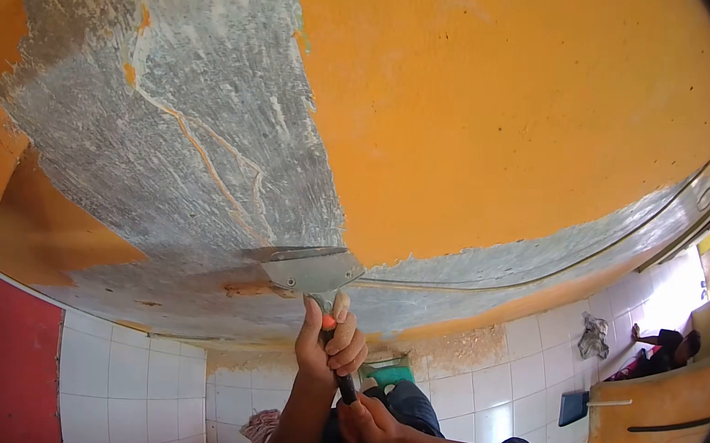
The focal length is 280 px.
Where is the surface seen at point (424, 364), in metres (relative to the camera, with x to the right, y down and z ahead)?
(0.486, 0.949, 1.680)

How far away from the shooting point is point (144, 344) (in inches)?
43.66

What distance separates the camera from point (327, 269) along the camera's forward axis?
0.954 ft

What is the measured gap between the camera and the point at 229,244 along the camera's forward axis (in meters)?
0.263

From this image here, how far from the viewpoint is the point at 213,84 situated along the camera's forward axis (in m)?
0.110

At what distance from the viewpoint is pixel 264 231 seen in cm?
24.8

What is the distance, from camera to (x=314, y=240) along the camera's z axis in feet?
0.911

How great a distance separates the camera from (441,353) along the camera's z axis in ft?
5.653

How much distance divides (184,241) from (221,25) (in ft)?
0.742

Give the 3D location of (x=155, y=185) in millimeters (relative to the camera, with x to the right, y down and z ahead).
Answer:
(-141, -27, 164)

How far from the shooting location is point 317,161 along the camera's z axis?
6.92 inches

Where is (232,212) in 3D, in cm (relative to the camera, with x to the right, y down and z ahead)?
(-9.8, -0.7, 21.2)

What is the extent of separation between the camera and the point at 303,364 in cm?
28.5

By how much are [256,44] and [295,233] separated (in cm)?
18.3

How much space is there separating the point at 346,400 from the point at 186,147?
326mm
